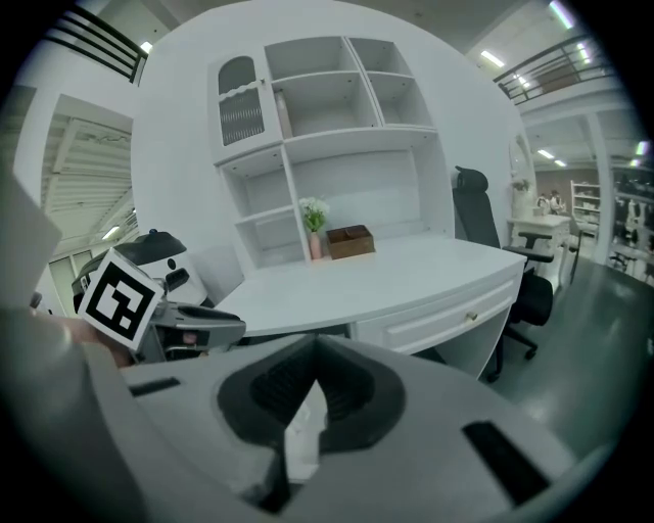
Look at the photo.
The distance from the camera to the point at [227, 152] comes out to 19 inches.
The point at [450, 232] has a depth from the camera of 24 inches.
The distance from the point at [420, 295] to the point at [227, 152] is 30 inches.
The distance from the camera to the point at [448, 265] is 15 inches.
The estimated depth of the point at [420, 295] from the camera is 11 inches.
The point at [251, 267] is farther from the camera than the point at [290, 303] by 12 inches.
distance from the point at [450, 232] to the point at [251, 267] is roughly 38 inches
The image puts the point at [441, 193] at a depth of 24 inches.
